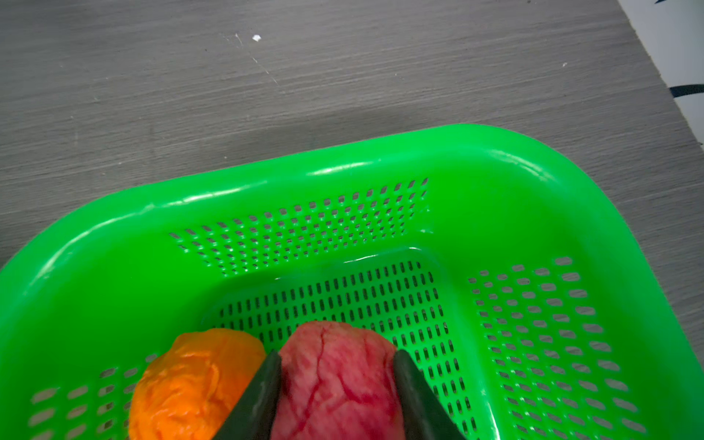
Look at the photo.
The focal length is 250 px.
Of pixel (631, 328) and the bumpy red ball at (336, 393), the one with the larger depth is pixel (631, 328).
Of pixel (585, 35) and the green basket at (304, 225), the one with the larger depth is pixel (585, 35).
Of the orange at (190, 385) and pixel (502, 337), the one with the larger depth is pixel (502, 337).
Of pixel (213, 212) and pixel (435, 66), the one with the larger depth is pixel (435, 66).
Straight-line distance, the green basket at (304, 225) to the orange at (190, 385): 88 millimetres.
